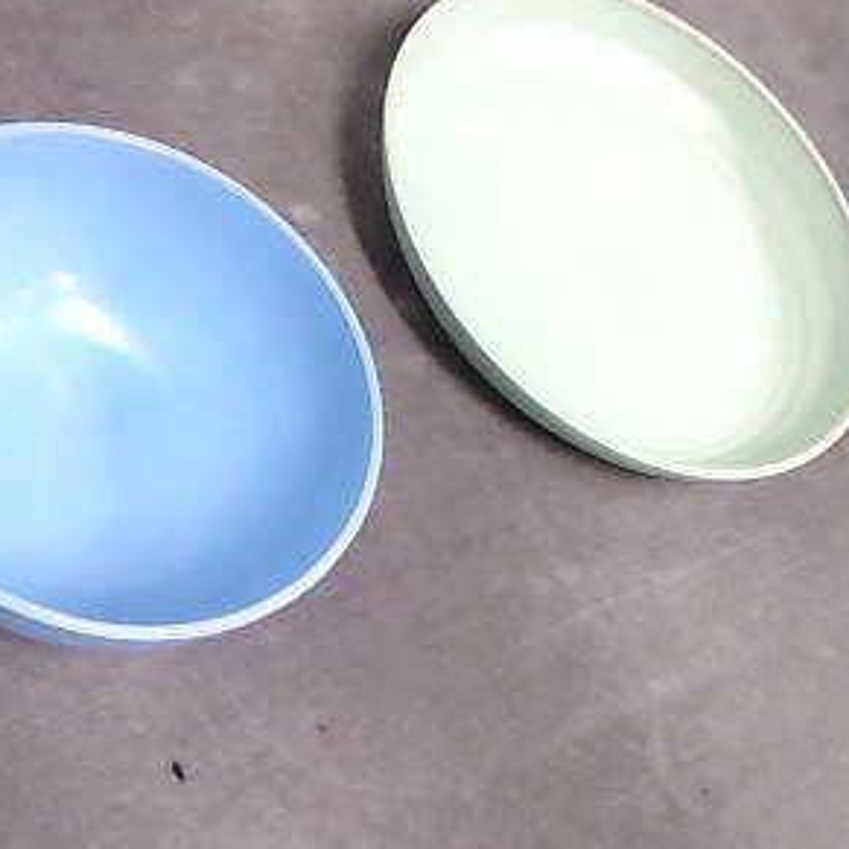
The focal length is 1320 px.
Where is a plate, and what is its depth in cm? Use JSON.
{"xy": [628, 220], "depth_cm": 48.5}
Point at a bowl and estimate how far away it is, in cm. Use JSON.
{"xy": [97, 377], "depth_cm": 35.7}
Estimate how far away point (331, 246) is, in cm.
42.7
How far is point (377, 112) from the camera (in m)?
0.458
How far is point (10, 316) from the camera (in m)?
0.348
